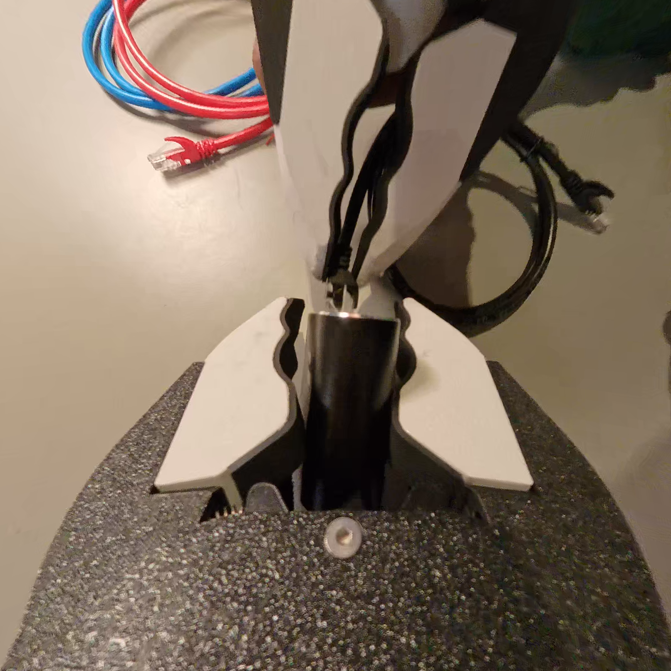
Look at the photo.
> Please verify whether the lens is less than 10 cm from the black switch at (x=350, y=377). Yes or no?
Yes
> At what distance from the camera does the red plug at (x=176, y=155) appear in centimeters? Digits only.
18.8
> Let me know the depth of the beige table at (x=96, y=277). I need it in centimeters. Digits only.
18.1
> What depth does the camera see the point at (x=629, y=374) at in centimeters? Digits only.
16.0
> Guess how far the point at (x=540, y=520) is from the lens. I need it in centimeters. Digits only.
5.5
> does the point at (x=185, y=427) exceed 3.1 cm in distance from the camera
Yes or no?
Yes
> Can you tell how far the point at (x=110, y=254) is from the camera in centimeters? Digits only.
18.4
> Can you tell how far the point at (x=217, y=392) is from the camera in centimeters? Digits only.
8.2
